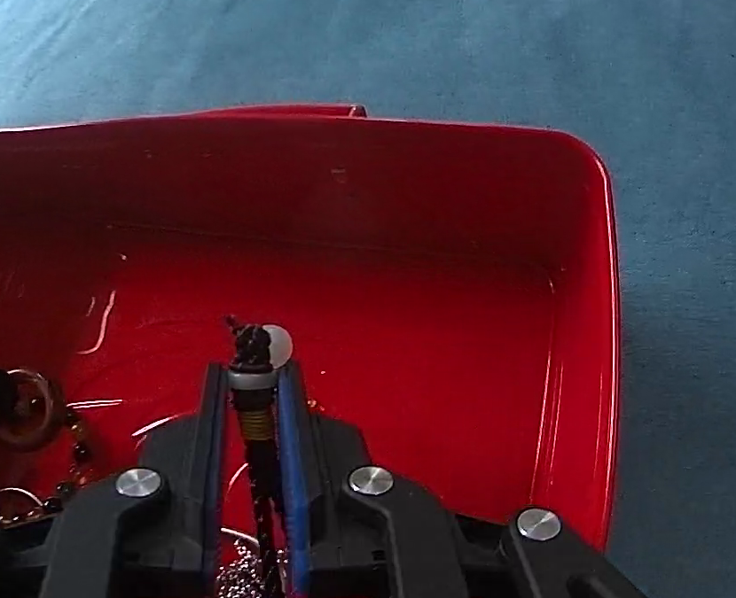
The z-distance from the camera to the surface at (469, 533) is 7.8 centimetres.
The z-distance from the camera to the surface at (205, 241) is 20.0 centimetres.
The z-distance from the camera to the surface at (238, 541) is 15.6 centimetres.
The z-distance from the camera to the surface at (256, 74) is 23.1 centimetres.
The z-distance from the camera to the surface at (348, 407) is 17.2 centimetres.
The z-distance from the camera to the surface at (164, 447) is 8.4 centimetres.
